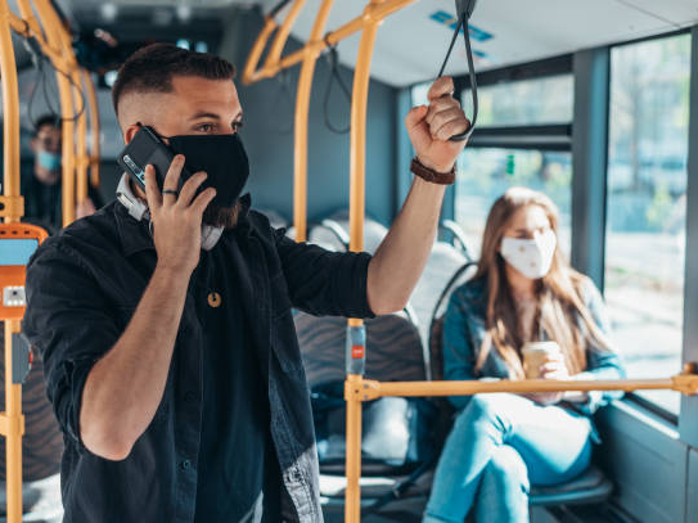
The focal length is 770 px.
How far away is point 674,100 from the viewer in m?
3.18

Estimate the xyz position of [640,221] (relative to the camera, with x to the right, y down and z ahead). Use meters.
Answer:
(1.33, -0.18, 3.50)

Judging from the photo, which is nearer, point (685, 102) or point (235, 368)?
point (235, 368)

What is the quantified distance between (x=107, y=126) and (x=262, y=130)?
165 cm

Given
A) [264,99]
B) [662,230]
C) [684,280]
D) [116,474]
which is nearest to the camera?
[116,474]

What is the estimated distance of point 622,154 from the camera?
136 inches

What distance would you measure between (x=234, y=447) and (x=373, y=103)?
5.82 metres

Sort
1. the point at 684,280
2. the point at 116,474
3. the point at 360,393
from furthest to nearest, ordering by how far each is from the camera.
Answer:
1. the point at 684,280
2. the point at 360,393
3. the point at 116,474

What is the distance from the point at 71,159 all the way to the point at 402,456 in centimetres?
229

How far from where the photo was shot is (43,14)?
2.85 m

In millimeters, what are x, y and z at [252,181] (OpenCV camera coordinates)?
(-886, -733, 7095)

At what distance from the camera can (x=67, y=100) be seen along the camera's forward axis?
3.71 meters

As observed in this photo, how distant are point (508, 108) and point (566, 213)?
788 mm

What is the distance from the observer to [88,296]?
1.25 meters

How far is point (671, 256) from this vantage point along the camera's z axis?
131 inches

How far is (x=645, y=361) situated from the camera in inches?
140

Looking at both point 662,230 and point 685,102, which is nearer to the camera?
point 685,102

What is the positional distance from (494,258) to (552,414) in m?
0.66

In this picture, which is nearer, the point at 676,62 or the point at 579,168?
the point at 676,62

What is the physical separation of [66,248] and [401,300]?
2.12 ft

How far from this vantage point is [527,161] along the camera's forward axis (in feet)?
13.9

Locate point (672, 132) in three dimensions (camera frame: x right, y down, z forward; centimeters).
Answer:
(133, -53, 317)

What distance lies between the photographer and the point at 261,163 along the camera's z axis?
23.3 feet
